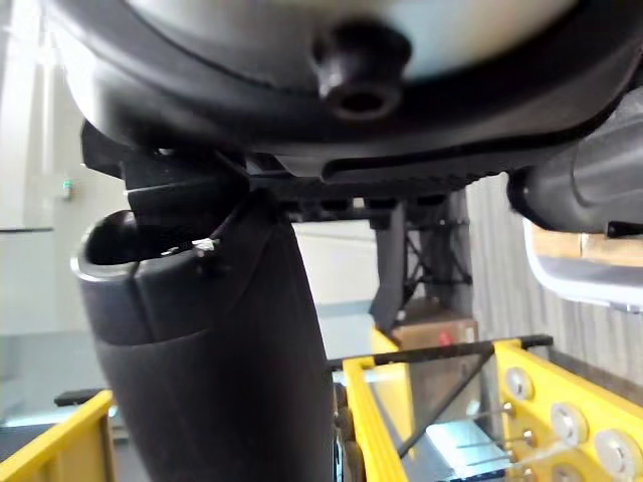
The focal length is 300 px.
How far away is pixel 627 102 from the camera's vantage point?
0.643 ft

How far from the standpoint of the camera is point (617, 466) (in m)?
0.544

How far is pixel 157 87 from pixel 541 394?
3.209ft

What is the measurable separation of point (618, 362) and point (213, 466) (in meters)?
1.086

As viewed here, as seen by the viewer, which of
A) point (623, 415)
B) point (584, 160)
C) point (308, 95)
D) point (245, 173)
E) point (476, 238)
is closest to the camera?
point (308, 95)

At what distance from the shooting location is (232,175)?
65mm

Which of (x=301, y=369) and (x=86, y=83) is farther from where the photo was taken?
(x=301, y=369)

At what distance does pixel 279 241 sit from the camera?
7.2 centimetres

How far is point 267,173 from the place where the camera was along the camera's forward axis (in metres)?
0.072

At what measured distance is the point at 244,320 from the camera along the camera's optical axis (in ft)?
0.198

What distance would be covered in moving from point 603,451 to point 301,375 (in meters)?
0.834

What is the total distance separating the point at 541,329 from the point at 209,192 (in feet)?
4.052

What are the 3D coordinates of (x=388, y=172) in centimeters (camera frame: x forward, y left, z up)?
(6.5, -1.3, 1.6)

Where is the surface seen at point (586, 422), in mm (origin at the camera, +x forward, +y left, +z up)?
(640, -550, -376)

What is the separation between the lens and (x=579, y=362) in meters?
0.886

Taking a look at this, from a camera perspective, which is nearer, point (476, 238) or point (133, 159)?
point (133, 159)

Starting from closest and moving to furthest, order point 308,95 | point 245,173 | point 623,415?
point 308,95, point 245,173, point 623,415

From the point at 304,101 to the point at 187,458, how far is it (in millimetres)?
71

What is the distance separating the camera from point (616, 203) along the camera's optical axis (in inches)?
9.34

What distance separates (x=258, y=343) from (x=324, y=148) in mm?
41

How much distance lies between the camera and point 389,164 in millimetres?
62

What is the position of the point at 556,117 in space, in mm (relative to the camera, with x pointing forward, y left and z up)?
(54, -41, 23)

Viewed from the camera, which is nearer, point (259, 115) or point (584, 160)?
point (259, 115)
